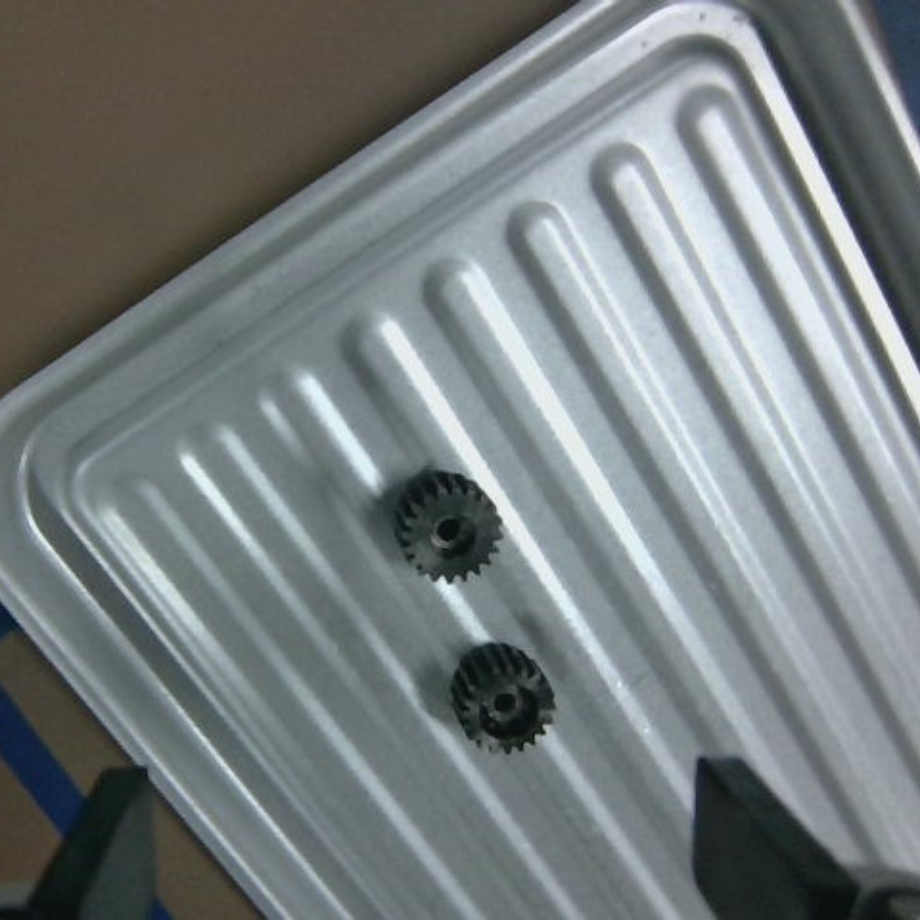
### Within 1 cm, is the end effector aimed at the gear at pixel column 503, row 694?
No

